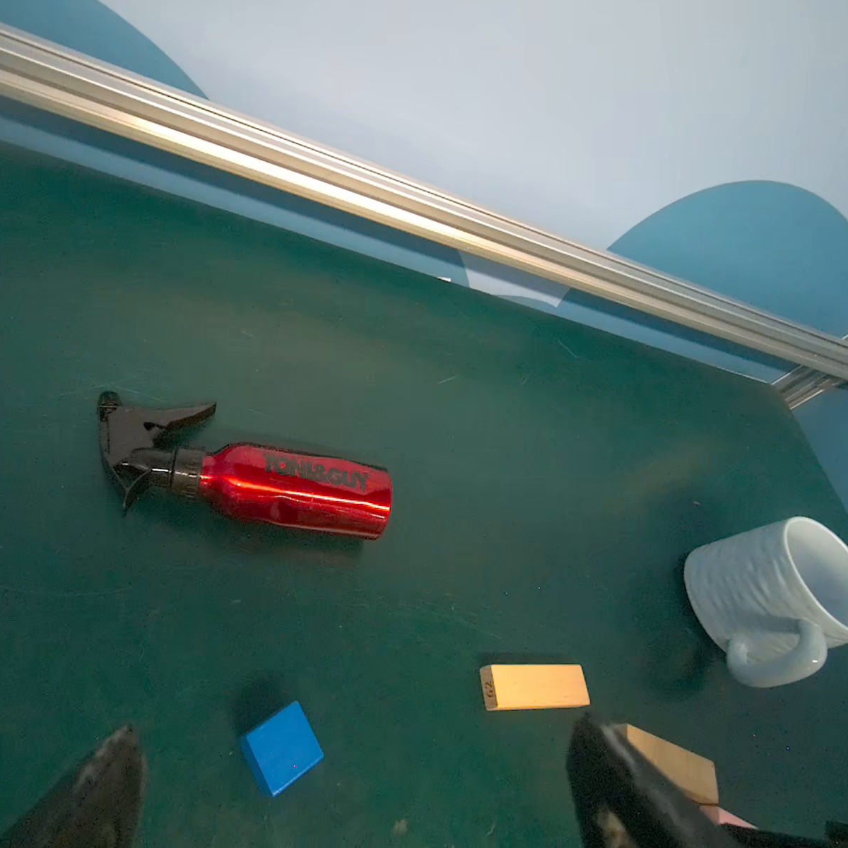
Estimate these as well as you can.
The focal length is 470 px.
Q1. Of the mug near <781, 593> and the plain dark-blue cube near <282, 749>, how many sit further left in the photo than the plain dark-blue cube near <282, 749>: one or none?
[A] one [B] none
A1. B

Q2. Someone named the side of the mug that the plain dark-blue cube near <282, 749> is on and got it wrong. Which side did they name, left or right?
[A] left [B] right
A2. B

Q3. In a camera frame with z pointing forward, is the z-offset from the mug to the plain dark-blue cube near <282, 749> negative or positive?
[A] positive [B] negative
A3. B

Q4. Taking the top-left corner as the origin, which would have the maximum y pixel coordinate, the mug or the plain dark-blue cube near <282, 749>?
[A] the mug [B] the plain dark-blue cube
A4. B

